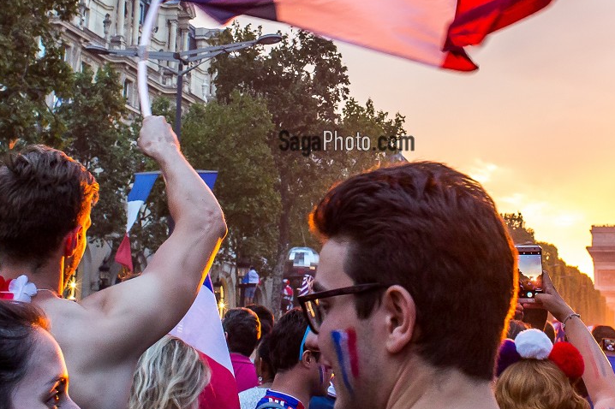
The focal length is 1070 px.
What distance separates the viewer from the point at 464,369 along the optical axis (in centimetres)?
206

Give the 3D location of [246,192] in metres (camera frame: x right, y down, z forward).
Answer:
(-2.63, -0.51, 46.27)

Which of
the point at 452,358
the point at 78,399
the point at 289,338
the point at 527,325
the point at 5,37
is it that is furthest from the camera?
the point at 5,37

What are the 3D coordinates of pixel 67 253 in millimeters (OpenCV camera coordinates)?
(-775, 157, 3502)

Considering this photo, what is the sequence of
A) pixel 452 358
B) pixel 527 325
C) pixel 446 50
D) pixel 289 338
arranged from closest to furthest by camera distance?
1. pixel 452 358
2. pixel 446 50
3. pixel 289 338
4. pixel 527 325

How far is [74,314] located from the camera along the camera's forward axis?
320 cm

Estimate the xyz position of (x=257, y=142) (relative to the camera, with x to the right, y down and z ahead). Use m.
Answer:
(-2.18, -2.72, 46.69)

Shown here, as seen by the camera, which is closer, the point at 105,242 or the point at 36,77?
the point at 36,77

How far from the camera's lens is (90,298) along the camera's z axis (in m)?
3.30

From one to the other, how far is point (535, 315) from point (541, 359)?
2.06 metres

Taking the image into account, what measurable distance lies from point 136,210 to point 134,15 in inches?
2078

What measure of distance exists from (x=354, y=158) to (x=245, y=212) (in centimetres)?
1109

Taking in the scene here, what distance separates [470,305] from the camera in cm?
207

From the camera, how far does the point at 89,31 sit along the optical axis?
2119 inches

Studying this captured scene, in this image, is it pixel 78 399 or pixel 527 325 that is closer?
pixel 78 399

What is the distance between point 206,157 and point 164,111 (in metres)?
2.96

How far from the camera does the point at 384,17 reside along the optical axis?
3928 millimetres

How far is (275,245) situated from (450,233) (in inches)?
1944

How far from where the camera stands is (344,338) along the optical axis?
2.14 metres

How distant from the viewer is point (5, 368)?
2.50m

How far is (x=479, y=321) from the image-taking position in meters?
2.08

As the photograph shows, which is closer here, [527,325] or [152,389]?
[152,389]

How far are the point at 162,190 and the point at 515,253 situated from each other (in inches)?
1618
